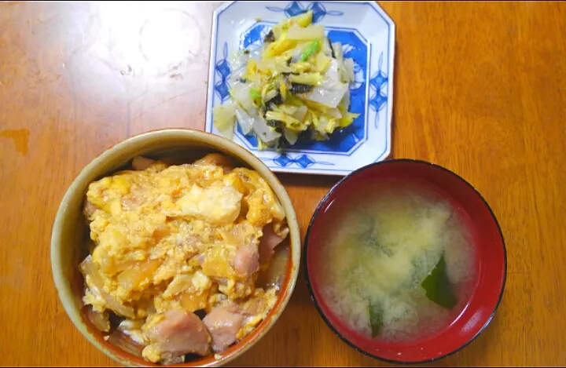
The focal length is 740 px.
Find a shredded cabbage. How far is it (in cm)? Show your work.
Location: (289, 85)
Edges: (222, 132), (343, 48)
Apparent span = √((343 - 222)² + (132 - 48)²) = 147 px
True span ≈ 10.3 cm
Depth = focal length × true span / apparent span = 740 × 10.3 / 147 = 51.9 cm
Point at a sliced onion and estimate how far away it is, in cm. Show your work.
Location: (100, 286)
Edges: (82, 261), (130, 318)
Apparent span = √((130 - 82)² + (318 - 261)²) = 75 px
True span ≈ 4.2 cm
Depth = focal length × true span / apparent span = 740 × 4.2 / 75 = 41.4 cm
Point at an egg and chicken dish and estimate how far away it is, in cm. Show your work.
Location: (181, 254)
Edges: (130, 337), (234, 168)
Apparent span = √((234 - 130)² + (337 - 168)²) = 198 px
True span ≈ 11.3 cm
Depth = focal length × true span / apparent span = 740 × 11.3 / 198 = 42.2 cm
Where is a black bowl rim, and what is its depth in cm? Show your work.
Location: (311, 289)
Edges: (324, 196), (484, 329)
Apparent span = √((484 - 324)² + (329 - 196)²) = 208 px
True span ≈ 12.8 cm
Depth = focal length × true span / apparent span = 740 × 12.8 / 208 = 45.5 cm
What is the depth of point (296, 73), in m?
0.51
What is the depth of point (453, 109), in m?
0.54
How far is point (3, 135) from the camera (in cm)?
52.8
